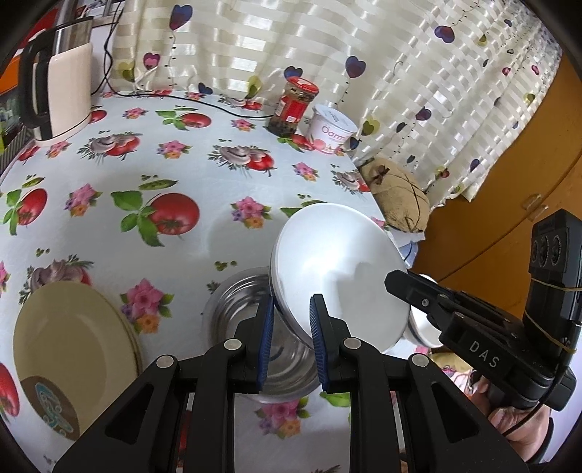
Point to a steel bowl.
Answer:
(236, 301)

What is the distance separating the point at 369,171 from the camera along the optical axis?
690 mm

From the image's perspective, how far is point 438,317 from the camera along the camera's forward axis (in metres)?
0.11

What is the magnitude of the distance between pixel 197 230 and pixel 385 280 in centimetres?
21.0

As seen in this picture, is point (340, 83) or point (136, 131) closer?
point (136, 131)

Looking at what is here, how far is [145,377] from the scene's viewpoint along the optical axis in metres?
0.06

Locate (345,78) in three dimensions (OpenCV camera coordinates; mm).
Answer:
(152, -447, 469)

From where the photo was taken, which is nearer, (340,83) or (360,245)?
(360,245)

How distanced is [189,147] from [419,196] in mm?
717

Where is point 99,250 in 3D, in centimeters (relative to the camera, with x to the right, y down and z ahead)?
(-21.1, 0.7, 18.3)

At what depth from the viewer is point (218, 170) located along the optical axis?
320 millimetres

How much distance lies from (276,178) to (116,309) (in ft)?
0.99

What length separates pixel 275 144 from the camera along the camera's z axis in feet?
1.41

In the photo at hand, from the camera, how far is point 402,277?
15.0 centimetres

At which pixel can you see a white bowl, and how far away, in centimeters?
(338, 277), 18.2 centimeters

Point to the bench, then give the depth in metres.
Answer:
(203, 182), 0.296 metres

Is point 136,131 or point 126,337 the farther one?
point 136,131

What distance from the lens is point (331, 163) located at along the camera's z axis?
47.9 centimetres

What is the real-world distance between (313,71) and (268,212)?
0.41m

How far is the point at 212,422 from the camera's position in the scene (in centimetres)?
4.2
